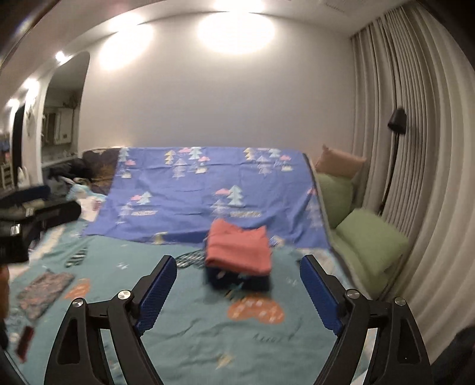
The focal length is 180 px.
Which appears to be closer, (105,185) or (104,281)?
(104,281)

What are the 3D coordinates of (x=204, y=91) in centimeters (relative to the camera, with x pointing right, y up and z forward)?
(-26.4, 90.0, 120.0)

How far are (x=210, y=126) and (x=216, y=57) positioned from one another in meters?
0.61

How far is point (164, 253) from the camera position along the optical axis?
636 mm

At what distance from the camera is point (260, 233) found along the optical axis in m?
0.67

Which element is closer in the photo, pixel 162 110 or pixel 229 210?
pixel 229 210

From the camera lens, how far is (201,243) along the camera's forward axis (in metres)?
0.82

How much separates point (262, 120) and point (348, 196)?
35.57 inches

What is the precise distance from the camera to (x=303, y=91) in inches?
47.64

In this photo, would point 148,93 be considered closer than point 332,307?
No

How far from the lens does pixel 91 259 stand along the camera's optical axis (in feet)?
1.84

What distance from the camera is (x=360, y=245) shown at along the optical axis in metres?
0.88

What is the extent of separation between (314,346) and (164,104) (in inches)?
65.67

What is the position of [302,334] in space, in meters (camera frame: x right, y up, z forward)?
(0.163, -0.324, 0.364)

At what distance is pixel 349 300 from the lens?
0.07 metres

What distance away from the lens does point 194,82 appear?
3.831 feet

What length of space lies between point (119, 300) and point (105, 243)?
0.81 m

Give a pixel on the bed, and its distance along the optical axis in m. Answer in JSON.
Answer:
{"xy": [184, 319], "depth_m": 0.376}
